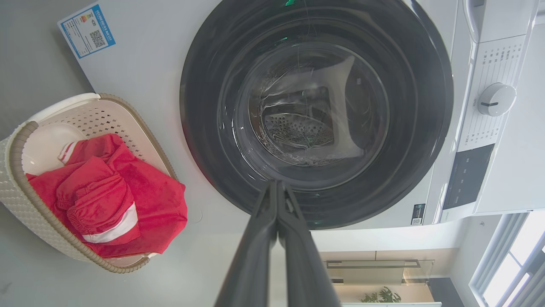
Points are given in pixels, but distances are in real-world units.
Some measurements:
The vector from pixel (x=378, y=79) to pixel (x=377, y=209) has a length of 23.0 centimeters.
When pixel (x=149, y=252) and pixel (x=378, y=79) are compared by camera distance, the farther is pixel (x=149, y=252).
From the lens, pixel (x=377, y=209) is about 39.0 centimeters away.
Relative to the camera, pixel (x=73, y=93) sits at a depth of 36.4 centimeters.
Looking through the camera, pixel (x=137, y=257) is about 37.6 centimeters away.
